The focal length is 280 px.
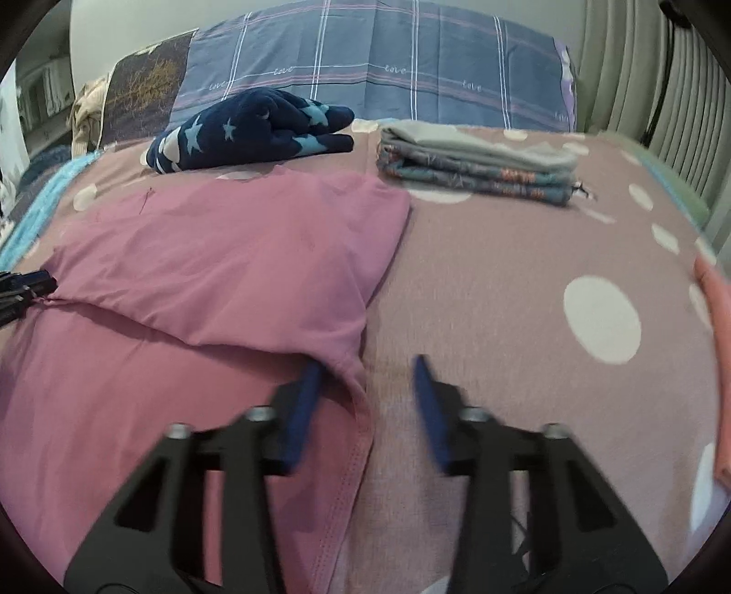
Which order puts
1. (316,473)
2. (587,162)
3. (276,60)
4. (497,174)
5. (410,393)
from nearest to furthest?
(316,473), (410,393), (497,174), (587,162), (276,60)

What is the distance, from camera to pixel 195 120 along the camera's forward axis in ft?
0.907

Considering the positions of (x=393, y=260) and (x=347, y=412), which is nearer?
(x=347, y=412)

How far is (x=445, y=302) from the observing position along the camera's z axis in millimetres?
156

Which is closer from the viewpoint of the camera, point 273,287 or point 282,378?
point 282,378

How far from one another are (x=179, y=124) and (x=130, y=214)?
752mm

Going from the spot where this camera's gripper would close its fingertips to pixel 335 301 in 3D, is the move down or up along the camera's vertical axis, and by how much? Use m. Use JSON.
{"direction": "up", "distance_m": 0.031}

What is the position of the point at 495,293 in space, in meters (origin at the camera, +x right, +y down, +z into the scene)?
(0.079, 0.002, 0.159)

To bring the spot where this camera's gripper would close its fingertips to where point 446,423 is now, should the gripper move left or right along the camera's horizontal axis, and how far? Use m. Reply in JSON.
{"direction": "right", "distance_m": 0.024}

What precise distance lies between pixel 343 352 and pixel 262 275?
68 millimetres

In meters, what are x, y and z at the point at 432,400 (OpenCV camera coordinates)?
(0.023, 0.039, 0.092)

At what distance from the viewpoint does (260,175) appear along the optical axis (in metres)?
0.266

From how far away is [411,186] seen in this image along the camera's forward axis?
24.0 cm

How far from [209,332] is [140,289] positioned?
86 millimetres

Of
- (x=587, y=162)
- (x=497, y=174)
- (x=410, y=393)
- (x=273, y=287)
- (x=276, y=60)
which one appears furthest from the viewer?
(x=276, y=60)

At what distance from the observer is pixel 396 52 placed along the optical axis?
643 millimetres

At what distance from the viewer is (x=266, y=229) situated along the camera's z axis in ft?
0.618

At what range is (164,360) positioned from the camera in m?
0.122

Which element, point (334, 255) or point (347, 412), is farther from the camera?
point (334, 255)

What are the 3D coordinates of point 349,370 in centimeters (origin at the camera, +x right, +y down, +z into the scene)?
(-0.7, 3.5, 11.9)

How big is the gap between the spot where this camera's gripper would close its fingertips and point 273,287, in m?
0.065

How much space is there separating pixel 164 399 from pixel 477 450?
141mm

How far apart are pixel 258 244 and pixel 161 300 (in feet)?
0.259

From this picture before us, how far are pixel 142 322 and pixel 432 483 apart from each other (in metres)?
0.186

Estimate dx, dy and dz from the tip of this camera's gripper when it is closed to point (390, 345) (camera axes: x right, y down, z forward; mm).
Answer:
(11, -9, 8)

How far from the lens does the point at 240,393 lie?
4.52 inches

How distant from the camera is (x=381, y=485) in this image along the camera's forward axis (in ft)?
0.309
